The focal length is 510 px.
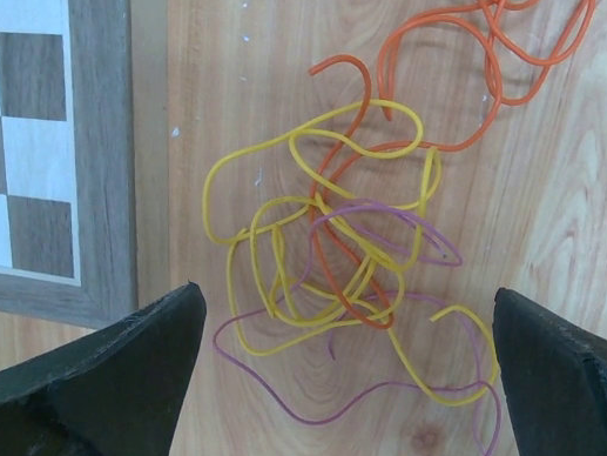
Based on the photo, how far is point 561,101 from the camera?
163 millimetres

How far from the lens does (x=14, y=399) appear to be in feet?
0.237

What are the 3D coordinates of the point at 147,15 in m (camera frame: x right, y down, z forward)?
(-0.057, -0.078, 0.193)

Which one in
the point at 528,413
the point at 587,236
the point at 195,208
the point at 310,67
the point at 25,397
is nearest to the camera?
the point at 25,397

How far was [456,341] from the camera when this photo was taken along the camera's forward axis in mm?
190

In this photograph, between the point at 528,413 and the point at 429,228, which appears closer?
the point at 528,413

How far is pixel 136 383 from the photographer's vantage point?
4.15 inches

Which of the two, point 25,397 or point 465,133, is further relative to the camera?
point 465,133

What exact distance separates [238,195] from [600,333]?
0.146 metres

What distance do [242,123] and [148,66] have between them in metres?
0.040

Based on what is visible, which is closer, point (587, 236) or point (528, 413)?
point (528, 413)

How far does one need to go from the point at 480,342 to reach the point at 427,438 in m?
0.048

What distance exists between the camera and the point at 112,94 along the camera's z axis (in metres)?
0.190

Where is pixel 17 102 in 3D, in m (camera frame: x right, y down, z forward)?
(-0.108, -0.048, 0.204)

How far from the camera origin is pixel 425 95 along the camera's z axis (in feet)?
0.582

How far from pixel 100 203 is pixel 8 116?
1.95 inches

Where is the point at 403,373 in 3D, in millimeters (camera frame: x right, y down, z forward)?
(40, 58, 200)

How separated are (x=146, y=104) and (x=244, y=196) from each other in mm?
50

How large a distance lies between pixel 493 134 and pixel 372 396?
4.49 inches

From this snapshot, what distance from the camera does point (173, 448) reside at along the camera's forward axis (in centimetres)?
24.5

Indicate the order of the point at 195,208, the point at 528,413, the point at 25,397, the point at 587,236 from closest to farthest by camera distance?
the point at 25,397, the point at 528,413, the point at 587,236, the point at 195,208

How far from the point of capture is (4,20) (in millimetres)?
198

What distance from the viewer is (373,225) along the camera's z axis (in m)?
0.192
